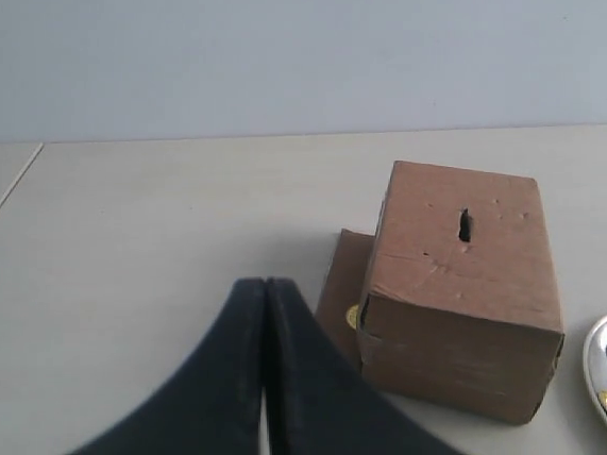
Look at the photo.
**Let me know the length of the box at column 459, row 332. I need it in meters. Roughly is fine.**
Estimated 0.22 meters.

